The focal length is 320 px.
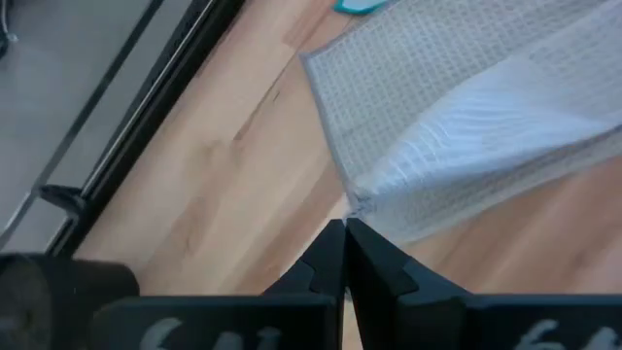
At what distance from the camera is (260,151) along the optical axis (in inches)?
12.57

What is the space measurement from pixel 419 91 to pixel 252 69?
0.576 ft

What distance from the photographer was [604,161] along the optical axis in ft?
0.739

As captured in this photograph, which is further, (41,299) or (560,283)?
(41,299)

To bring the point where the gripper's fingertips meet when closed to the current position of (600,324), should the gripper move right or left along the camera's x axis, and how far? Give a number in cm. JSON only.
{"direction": "right", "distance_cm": 2.2}

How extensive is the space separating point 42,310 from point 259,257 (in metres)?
0.183

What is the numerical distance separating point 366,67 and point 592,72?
17.3 centimetres

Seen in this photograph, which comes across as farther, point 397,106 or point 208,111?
point 208,111

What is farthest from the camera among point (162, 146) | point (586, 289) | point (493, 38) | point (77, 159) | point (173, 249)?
point (77, 159)

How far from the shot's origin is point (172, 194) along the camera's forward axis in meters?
0.348

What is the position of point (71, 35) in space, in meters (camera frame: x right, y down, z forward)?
(-1.413, -0.832, 1.814)

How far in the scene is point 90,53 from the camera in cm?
173.3

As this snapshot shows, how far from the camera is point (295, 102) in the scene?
0.314m

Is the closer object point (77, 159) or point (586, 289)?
point (586, 289)

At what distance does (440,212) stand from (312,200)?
0.112 metres

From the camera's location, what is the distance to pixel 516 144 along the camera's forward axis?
23.2 centimetres

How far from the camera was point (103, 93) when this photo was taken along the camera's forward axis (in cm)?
165.5

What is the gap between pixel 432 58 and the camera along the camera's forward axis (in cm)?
27.6

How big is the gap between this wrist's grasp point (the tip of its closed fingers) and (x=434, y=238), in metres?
0.173

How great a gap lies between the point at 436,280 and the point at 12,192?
2.459 meters

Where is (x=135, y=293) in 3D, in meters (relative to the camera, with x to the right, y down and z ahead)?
(-0.193, 0.124, 0.338)

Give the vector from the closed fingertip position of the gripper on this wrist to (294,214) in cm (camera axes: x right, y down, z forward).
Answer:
(-2.8, 1.5, 18.8)

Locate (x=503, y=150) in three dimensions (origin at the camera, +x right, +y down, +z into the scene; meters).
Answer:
(0.141, -0.021, 0.232)

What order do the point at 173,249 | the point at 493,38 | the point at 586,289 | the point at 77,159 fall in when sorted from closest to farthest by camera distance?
1. the point at 586,289
2. the point at 493,38
3. the point at 173,249
4. the point at 77,159

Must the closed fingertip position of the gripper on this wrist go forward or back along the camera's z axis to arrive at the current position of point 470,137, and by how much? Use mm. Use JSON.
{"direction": "forward", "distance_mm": 127}

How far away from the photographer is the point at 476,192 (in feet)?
0.811

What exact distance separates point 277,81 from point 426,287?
0.975ft
